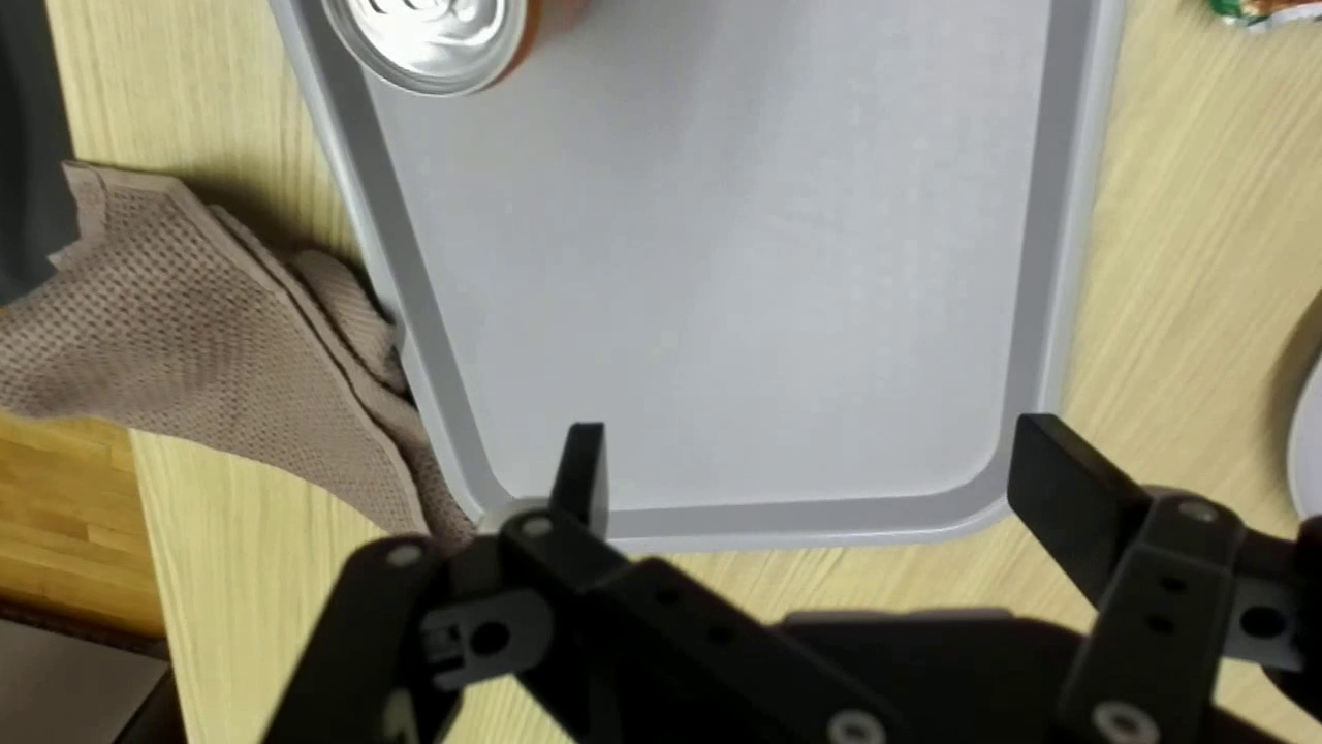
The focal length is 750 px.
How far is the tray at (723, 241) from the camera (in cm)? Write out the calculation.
Physical size ≈ 30.4 cm
Opposite edges: (370, 275), (1079, 275)
Apparent size = 1079 − 370 = 709 px
Distance = focal length × physical size ÷ apparent size = 750 × 30.4 ÷ 709 = 32.2 cm
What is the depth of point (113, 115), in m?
0.327
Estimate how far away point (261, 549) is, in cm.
46.6
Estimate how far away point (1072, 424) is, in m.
0.372
